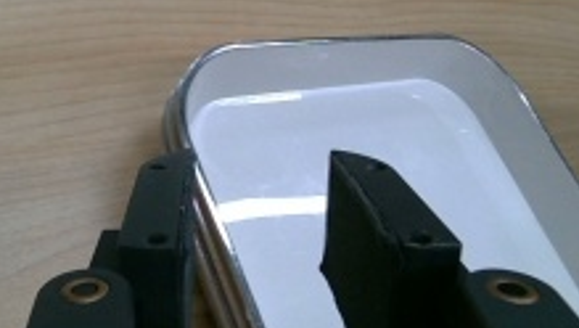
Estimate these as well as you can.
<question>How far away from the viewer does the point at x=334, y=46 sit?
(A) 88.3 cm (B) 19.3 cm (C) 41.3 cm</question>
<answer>B</answer>
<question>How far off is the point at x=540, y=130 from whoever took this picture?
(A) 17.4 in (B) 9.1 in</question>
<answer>B</answer>
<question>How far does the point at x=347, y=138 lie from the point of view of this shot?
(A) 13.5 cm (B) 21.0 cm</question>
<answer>B</answer>
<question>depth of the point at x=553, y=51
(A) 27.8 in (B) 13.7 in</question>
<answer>B</answer>
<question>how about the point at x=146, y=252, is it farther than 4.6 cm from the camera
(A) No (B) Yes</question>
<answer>B</answer>
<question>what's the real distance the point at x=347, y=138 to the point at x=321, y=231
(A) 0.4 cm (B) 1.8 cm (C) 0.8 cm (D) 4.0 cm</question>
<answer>D</answer>
